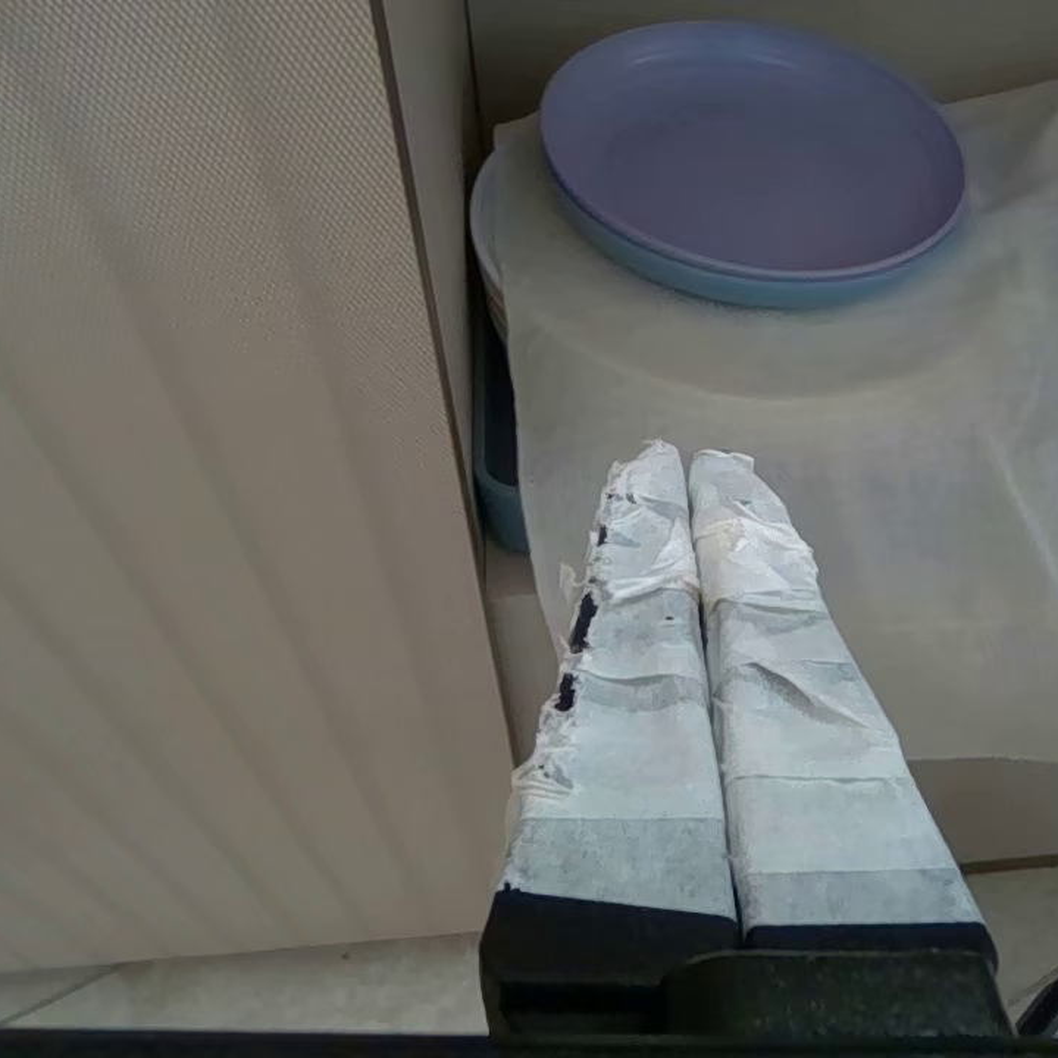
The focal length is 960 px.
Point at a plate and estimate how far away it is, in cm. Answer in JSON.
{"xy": [751, 149], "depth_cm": 45.8}
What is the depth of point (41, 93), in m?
0.191
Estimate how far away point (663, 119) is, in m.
0.460
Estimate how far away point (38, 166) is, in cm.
20.4
